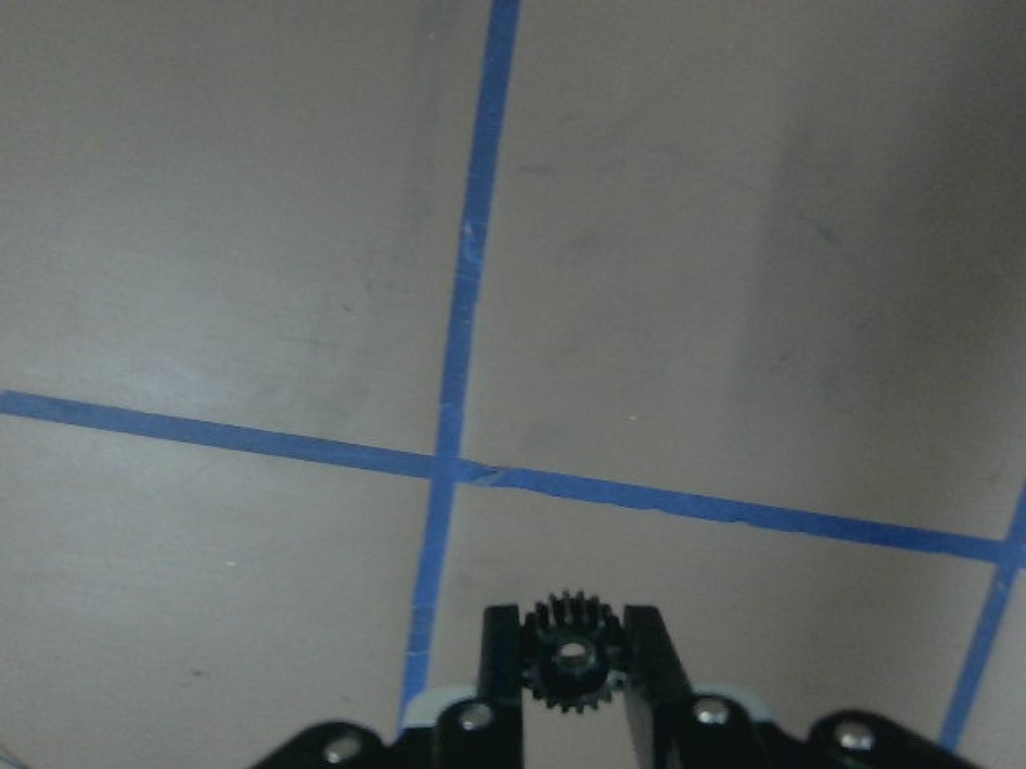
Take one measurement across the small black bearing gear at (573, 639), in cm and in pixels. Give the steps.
Real size: about 2.2 cm
Edges: (573, 596), (573, 708)
Size in pixels = 708 - 596 = 112 px
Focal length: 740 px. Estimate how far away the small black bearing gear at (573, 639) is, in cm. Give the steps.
Depth = focal length * real size / size in pixels = 740 * 2.2 / 112 = 14.5 cm
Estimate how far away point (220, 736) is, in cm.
32.8
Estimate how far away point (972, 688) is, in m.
0.324
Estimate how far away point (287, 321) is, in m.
0.283
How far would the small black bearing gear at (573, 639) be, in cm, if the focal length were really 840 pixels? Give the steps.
Depth = focal length * real size / size in pixels = 840 * 2.2 / 112 = 16.5 cm
